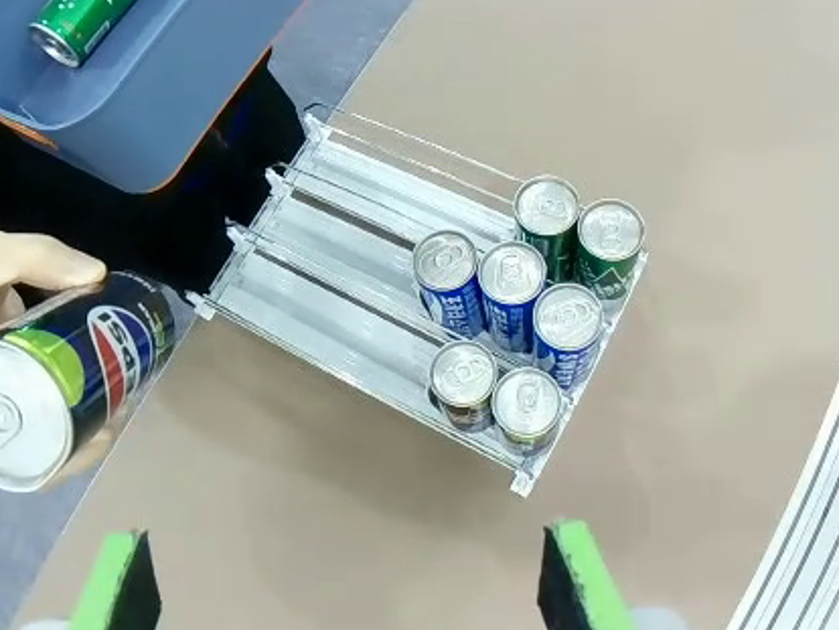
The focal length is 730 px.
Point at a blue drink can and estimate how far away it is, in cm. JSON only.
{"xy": [511, 276], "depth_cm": 53.3}
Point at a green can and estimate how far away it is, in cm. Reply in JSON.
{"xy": [611, 231], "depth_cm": 52.7}
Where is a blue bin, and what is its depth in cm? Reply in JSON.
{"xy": [128, 114], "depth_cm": 42.0}
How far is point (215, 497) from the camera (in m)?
0.679
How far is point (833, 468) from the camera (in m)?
0.661
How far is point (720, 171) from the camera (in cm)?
66.3
